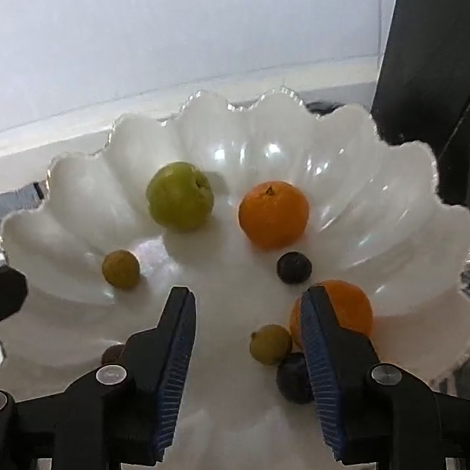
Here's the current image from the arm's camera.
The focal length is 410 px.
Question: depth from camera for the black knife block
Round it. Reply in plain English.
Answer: Around 19 cm.

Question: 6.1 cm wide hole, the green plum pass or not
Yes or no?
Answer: Yes

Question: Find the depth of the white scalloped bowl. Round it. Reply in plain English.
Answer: I'd estimate 21 cm.

